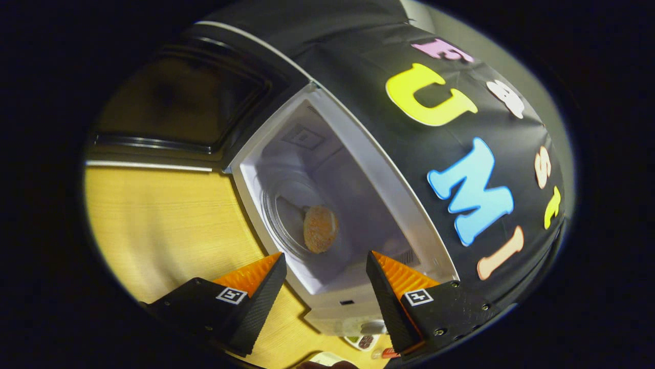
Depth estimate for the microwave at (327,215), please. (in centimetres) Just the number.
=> 31.3
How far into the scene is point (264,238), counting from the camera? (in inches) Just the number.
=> 9.3
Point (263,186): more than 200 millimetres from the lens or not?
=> yes
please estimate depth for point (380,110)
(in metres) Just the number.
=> 0.494
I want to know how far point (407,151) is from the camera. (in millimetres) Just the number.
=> 481
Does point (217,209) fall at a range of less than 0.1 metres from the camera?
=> no
